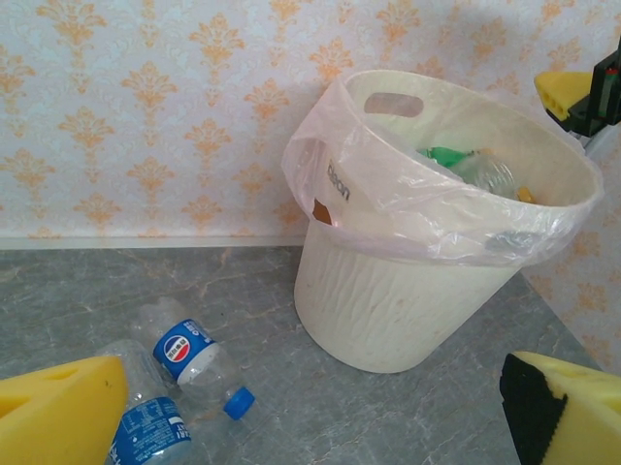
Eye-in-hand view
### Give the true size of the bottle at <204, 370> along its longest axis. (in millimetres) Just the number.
157

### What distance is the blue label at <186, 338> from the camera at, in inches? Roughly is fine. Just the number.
16

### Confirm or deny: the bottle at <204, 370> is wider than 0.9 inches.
Yes

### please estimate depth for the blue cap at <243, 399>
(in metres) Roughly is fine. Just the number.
0.39

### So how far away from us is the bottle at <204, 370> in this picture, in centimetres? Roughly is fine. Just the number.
39

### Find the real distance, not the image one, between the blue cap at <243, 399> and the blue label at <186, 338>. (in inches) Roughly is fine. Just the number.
3

